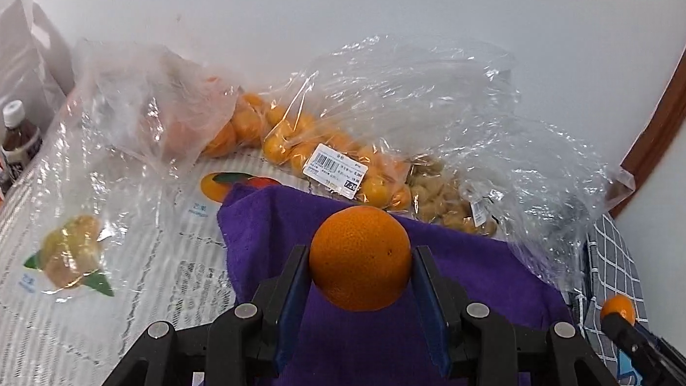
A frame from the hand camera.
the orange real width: 39 mm
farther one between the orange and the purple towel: the purple towel
